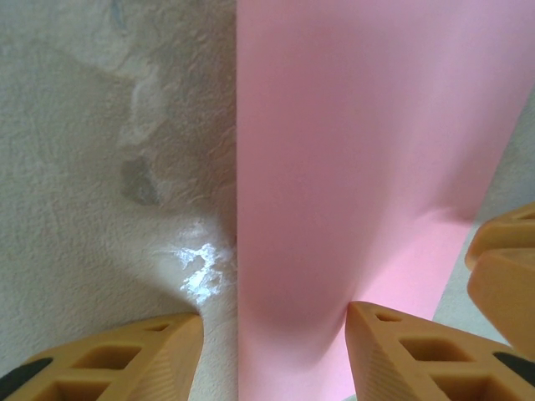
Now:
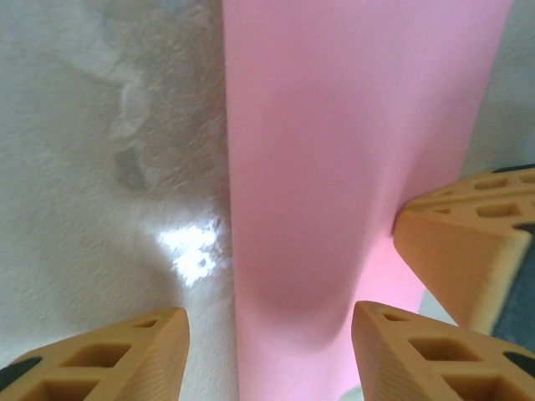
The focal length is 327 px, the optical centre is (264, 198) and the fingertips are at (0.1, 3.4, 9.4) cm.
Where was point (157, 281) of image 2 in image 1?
[165, 301]
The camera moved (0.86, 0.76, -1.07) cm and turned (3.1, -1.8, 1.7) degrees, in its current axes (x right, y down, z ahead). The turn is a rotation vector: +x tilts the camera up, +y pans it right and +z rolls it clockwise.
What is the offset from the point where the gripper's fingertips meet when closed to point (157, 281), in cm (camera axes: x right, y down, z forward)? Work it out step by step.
In image 1: (165, 301)
Lens distortion: small
Without the rotation = (165, 301) rotated by (-3.1, 1.8, -1.7) degrees = (178, 323)
Parallax in y = 323 − 281 = 42 px
Pixels from centre = 323 − 198 = 125 px
Depth = (focal length × move down − pixels from centre × move ahead) ÷ parallax = (327 × 0.76 − 125 × (-1.07)) ÷ 42 = (248.52 − (-133.75)) ÷ 42 = 382.27 ÷ 42 = 9.1 cm
Right of the camera = (x − centre x) × depth ÷ focal length = (157 − 264) × 9.1 ÷ 327 = -3.0 cm
Down from the camera = (y − centre y) × depth ÷ focal length = (281 − 198) × 9.1 ÷ 327 = 2.3 cm
From the fingertips = (right, down, depth) − fingertips = (-3.0, 2.3, 9.1) − (0.1, 3.4, 9.4) = (-3.1, -1.1, -0.3) cm
Between the fingers? maybe
